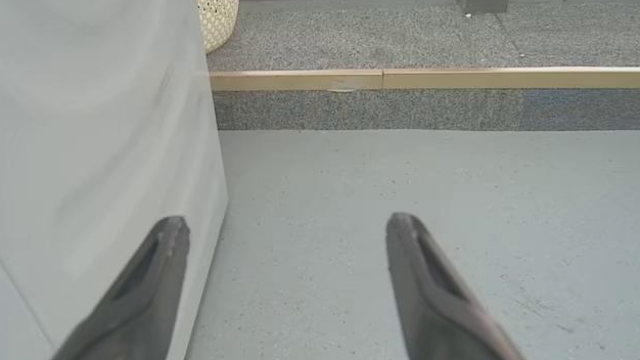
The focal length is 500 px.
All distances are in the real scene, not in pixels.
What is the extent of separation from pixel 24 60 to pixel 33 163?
0.174ft

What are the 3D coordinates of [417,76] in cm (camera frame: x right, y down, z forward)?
(16.0, -17.4, 85.1)

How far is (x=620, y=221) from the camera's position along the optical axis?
2.492ft

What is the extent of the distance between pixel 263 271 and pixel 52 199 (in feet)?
1.38

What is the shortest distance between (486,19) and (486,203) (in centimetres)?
40.6

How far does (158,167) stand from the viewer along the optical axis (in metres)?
0.45

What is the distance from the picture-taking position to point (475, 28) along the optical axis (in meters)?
0.96

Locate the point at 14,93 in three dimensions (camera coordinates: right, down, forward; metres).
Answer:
(-0.151, -0.042, 0.236)

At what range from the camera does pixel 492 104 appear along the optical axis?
2.910 ft

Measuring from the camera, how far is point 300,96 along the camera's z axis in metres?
0.87

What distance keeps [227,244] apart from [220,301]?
0.306 ft

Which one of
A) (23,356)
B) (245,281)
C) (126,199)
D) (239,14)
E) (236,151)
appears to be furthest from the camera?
(239,14)

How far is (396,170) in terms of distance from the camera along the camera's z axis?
83.9cm

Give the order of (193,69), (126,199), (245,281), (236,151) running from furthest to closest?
(236,151)
(245,281)
(193,69)
(126,199)

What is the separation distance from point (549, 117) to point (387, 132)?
278mm

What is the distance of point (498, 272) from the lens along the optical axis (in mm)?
687

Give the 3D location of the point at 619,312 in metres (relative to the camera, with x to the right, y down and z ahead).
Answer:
(0.362, 0.161, 0.641)

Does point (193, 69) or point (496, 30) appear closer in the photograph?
point (193, 69)

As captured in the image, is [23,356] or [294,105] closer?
[23,356]

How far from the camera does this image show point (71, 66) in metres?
0.29

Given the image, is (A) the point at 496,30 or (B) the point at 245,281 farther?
(A) the point at 496,30

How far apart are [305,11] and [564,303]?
28.08 inches

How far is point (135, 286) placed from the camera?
8.6 centimetres
